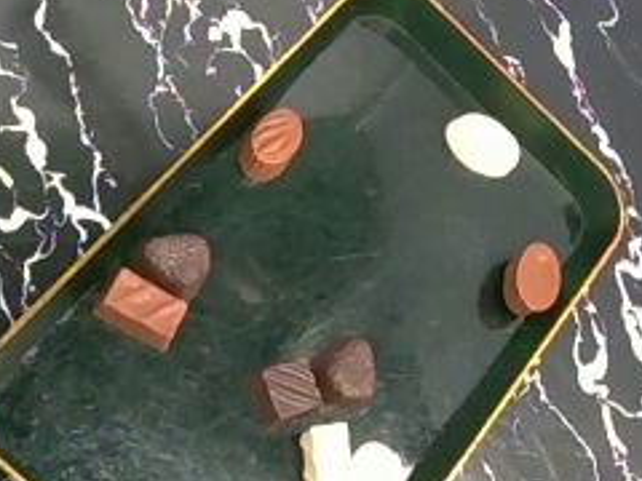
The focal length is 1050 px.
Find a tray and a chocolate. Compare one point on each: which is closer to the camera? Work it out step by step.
Tray: pixel (378, 241), depth: about 49.6 cm
Chocolate: pixel (135, 308), depth: about 43.4 cm
Depths: 43.4 < 49.6
Closer: chocolate
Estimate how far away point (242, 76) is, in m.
0.498
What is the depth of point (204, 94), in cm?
48.9
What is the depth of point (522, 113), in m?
0.526
